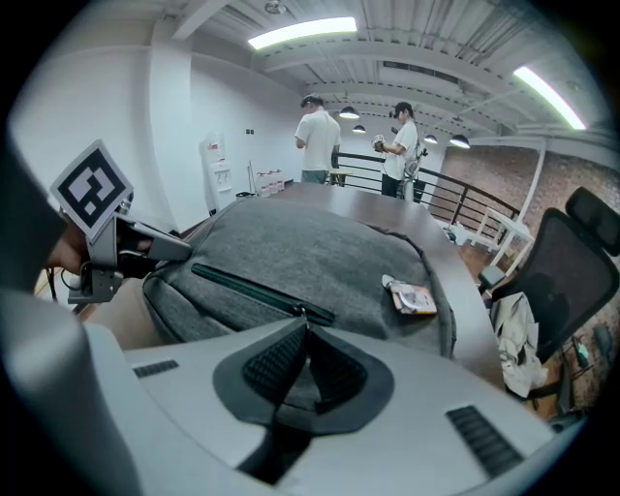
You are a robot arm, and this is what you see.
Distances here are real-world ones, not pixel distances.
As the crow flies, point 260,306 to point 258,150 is 3261 millimeters.
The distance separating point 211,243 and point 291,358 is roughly 156 millimeters.
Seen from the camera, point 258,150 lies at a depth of 2511 millimeters.
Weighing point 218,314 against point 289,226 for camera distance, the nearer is point 218,314.
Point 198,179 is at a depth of 1602 millimeters.
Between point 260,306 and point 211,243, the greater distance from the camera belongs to point 211,243.
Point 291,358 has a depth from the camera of 84 millimeters.
